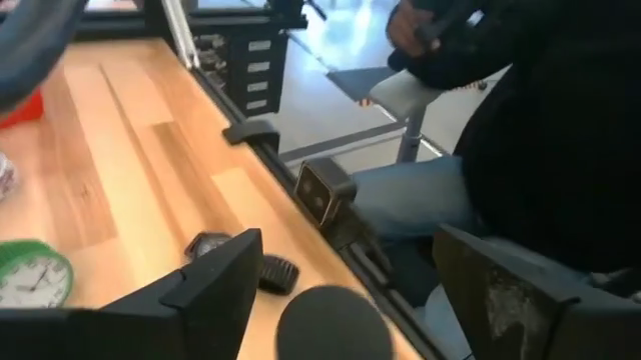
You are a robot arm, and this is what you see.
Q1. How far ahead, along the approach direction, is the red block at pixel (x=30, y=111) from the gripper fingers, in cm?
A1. 22.6 cm

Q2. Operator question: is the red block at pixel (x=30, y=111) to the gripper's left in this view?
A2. Yes

